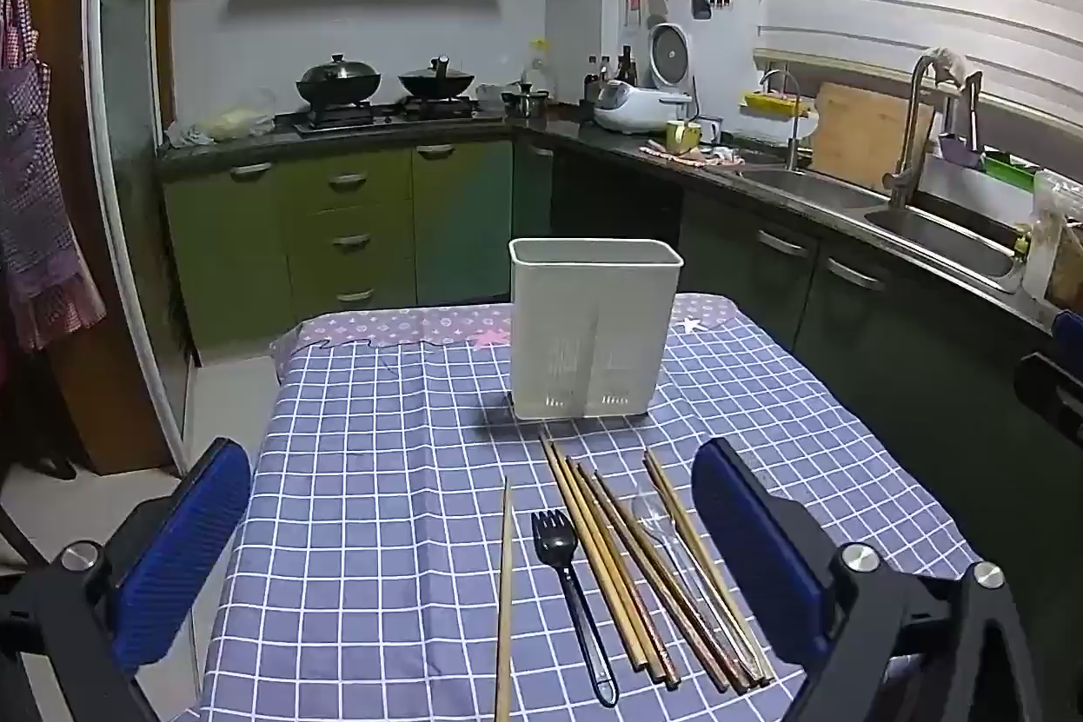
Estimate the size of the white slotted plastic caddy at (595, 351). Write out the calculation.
Physical size ≈ 16.5 cm
Edge pixels: (595, 239), (595, 416)
Apparent size = 416 − 239 = 177 px
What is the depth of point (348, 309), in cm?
199.0
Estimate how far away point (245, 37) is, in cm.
187.3
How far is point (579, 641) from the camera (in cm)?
27.8
